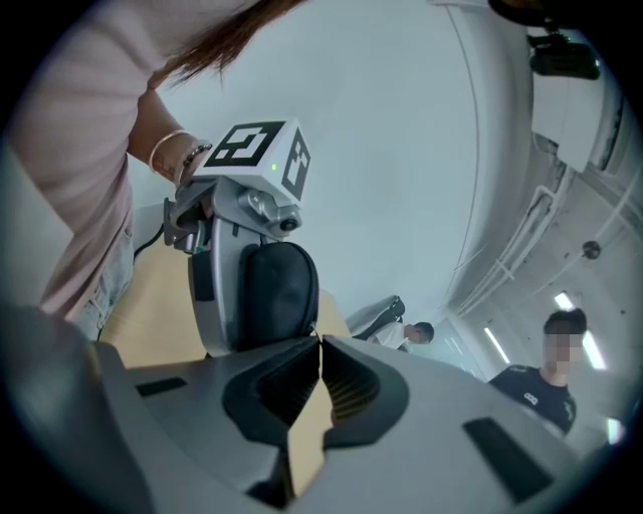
1. What is the distance between the camera and the case seen at column 270, row 292? [m]
0.113
2. depth of pixel column 385, row 135
[m]
0.474
3. For this image, determine the depth of pixel column 378, row 119. [m]
0.429
4. Depth of pixel column 311, row 302 from the viewer? [m]
0.119
5. Tell me the distance between the camera and pixel column 454, row 284. [m]
2.240
6. Which object lies further away from the lens, pixel column 244, row 330 or pixel column 267, row 216?
pixel column 267, row 216
7. Need depth of pixel column 326, row 235 from the camera. [m]
0.740
